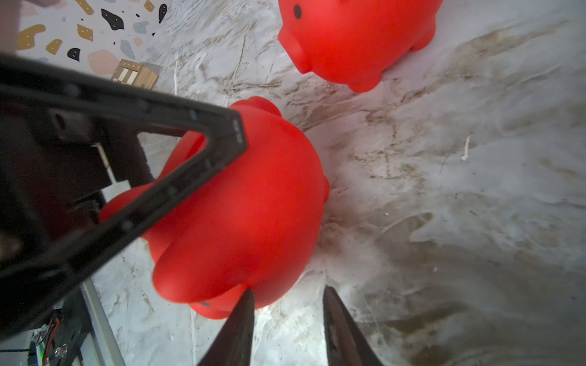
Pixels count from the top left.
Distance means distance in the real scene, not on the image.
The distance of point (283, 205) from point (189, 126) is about 1.9 inches.
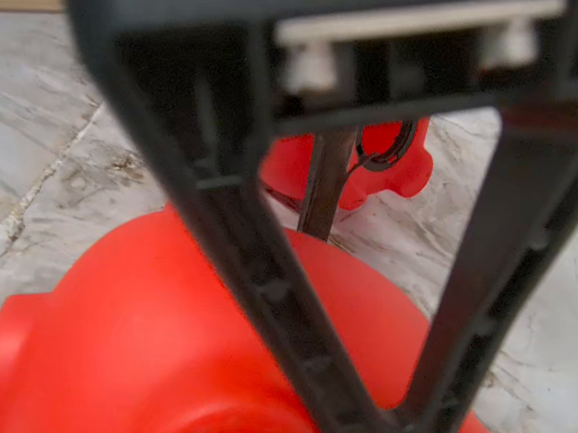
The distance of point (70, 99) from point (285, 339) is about 12.0 inches.
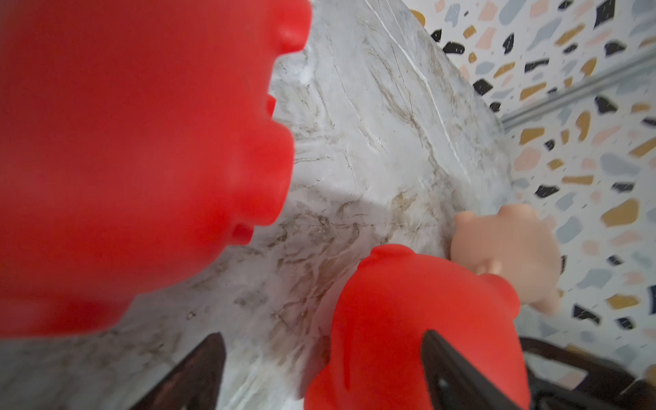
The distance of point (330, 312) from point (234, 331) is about 2.7 inches.
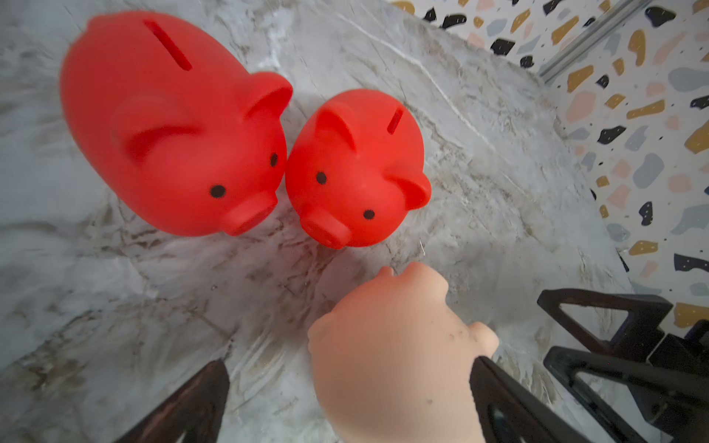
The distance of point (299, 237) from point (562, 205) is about 19.1 inches.
